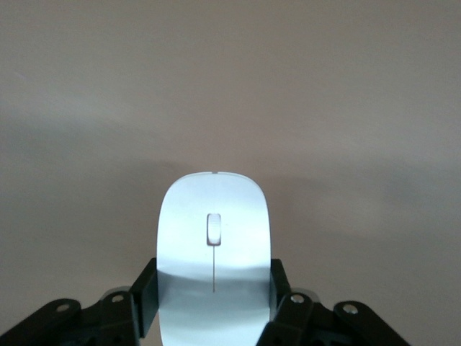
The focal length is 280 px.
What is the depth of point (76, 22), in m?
0.232
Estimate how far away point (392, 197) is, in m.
0.247
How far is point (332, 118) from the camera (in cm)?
24.0
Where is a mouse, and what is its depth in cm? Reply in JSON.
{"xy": [213, 233], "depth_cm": 13.9}
